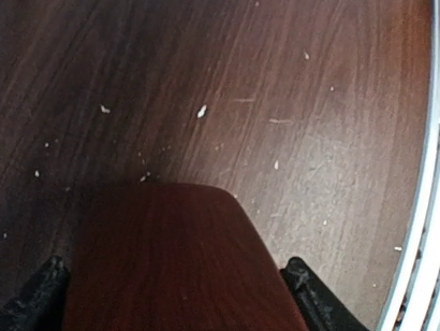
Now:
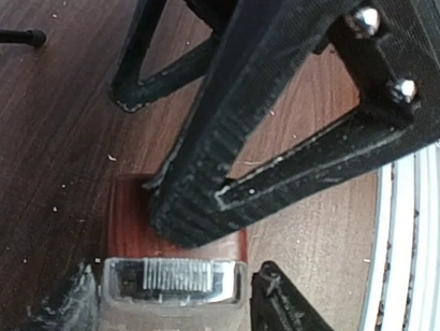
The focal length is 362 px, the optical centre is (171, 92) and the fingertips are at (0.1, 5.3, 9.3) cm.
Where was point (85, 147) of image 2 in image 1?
[72, 95]
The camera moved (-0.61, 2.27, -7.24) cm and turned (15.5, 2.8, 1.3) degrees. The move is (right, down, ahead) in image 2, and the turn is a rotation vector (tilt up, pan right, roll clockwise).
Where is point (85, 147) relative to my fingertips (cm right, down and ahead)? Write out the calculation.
Match in image 1: (72, 95)
Lens distortion: small
With the camera's turn undone = (72, 95) rotated by (-15.5, -2.8, -1.3) degrees = (49, 199)
Shift in y = 199 - 147 = 52 px
Pixels from centre = 199 - 92 = 107 px
Depth = (focal length * move down - pixels from centre * move ahead) / shift = (362 * 2.27 - 107 * (-7.24)) / 52 = (821.74 - (-774.68)) / 52 = 1596.42 / 52 = 30.7 cm
Right of the camera: about -7.5 cm
Down from the camera: about 4.8 cm
From the fingertips = (right, down, depth) - fingertips = (-7.5, 4.8, 30.7) - (0.1, 5.3, 9.3) = (-7.6, -0.5, 21.4) cm
Would the fingertips close on that exact spot? no
